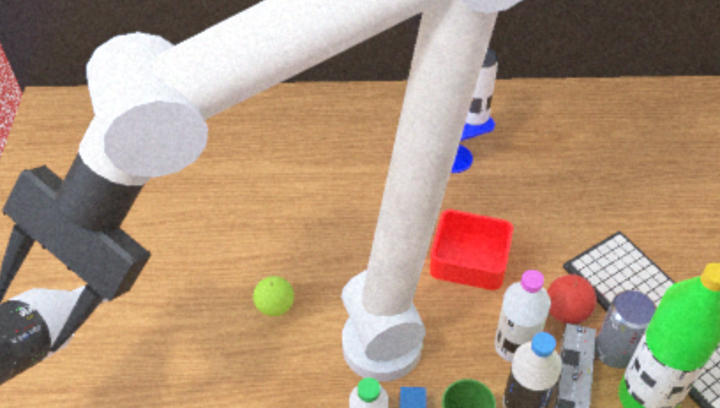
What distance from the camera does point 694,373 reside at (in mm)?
1003

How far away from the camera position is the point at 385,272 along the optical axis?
40.18 inches

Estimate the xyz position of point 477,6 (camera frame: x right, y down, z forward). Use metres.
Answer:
(0.106, -0.177, 0.710)

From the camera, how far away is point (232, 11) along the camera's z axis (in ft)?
4.846

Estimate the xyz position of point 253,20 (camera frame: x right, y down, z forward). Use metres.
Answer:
(-0.094, -0.163, 0.721)

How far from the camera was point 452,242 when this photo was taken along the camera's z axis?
1333 millimetres

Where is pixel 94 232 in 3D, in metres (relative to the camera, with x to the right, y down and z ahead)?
(-0.261, 0.028, 0.809)

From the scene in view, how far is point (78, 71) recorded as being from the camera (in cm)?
157.6

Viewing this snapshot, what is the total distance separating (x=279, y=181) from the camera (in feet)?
4.703

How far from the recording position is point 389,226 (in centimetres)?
96.5

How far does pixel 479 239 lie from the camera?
1337 millimetres

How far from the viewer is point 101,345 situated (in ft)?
4.004
